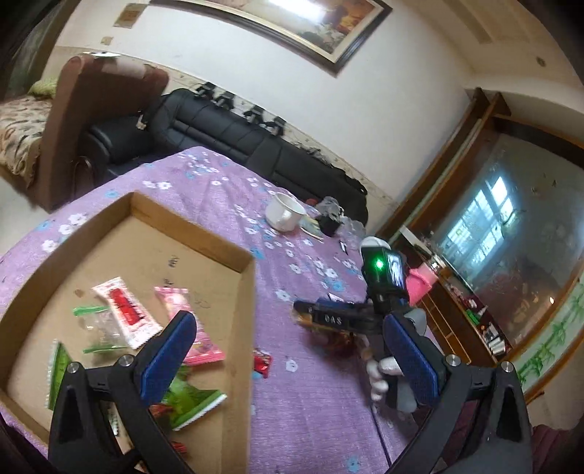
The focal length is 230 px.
Is the separation between the small red candy at (263, 361) and the camera under 0.1 m? Yes or no?
No.

What's the camera's distance to the shallow cardboard box at (241, 306)?
Roughly 0.253 m.

In three-dimensional space, how far apart are the shallow cardboard box at (241, 306) and the purple flowered table at (314, 397)?
approx 0.140 m

Find which of the purple flowered table at (314, 397) and the black sofa at (256, 142) lies farther from the camera.
The black sofa is deeper.

Guess how far the point at (279, 96) is from the lens.
Somewhere near 1.410 m.

camera to the point at (208, 306) distance pls
About 0.236 m from the camera.

Depth estimate for the point at (307, 88), please.
The depth is 1.391 m.

Range to the point at (355, 390)?
Depth: 0.259 m.

